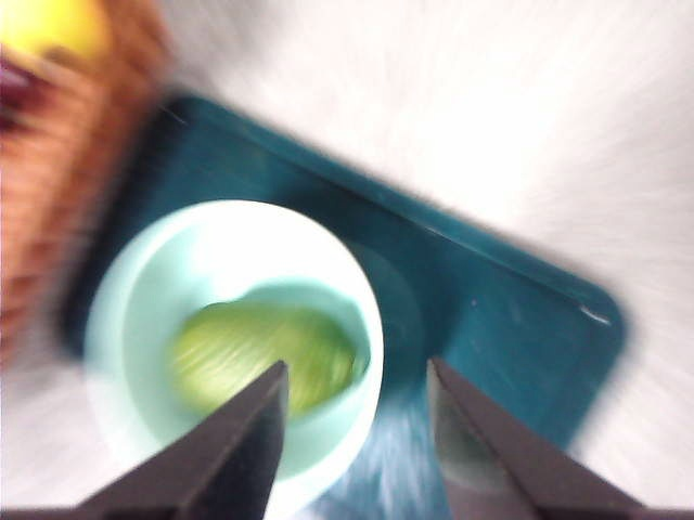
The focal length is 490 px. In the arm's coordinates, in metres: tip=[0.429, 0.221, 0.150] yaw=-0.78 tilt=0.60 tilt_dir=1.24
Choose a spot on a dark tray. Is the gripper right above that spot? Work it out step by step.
Dark tray: pixel (534, 333)
Spot straight below the gripper: (421, 359)
Gap right in the image ≈ 0.049 m
Gap up in the image ≈ 0.012 m
Image right, in the arm's axes = (cos(yaw), sin(yaw)) = (cos(-0.78), sin(-0.78)) = (0.711, -0.703)
Image up, in the arm's axes = (-sin(yaw), cos(yaw)) = (0.703, 0.711)
Move = gap right × image right + gap up × image up = 0.049 × (0.711, -0.703) + 0.012 × (0.703, 0.711) = (0.043, -0.026) m
Goal = tip + move = (0.429, 0.221) + (0.043, -0.026) = (0.472, 0.195) m
Distance to move = √(0.043² + (-0.026)²) = 0.050 m
Lined up (within 0.02 m)? 0.050 ≥ 0.02, so no
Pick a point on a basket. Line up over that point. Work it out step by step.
Basket: pixel (59, 163)
Spot straight below the gripper: (421, 359)
Gap right in the image ≈ -0.162 m
Gap up in the image ≈ 0.090 m
Image right, in the arm's axes = (cos(yaw), sin(yaw)) = (cos(-0.78), sin(-0.78)) = (0.711, -0.703)
Image up, in the arm's axes = (-sin(yaw), cos(yaw)) = (0.703, 0.711)
Move = gap right × image right + gap up × image up = -0.162 × (0.711, -0.703) + 0.090 × (0.703, 0.711) = (-0.052, 0.178) m
Goal = tip + move = (0.429, 0.221) + (-0.052, 0.178) = (0.377, 0.399) m
Distance to move = √((-0.052)² + 0.178²) = 0.185 m
Lined up before the move (within 0.02 m)? 0.185 ≥ 0.02, so no
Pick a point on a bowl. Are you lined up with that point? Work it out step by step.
Bowl: pixel (208, 254)
Spot straight below the gripper: (421, 359)
Gap right in the image ≈ -0.089 m
Gap up in the image ≈ 0.046 m
Image right, in the arm's axes = (cos(yaw), sin(yaw)) = (cos(-0.78), sin(-0.78)) = (0.711, -0.703)
Image up, in the arm's axes = (-sin(yaw), cos(yaw)) = (0.703, 0.711)
Move = gap right × image right + gap up × image up = -0.089 × (0.711, -0.703) + 0.046 × (0.703, 0.711) = (-0.031, 0.095) m
Goal = tip + move = (0.429, 0.221) + (-0.031, 0.095) = (0.398, 0.316) m
Distance to move = √((-0.031)² + 0.095²) = 0.100 m
Lined up (within 0.02 m)? 0.100 ≥ 0.02, so no
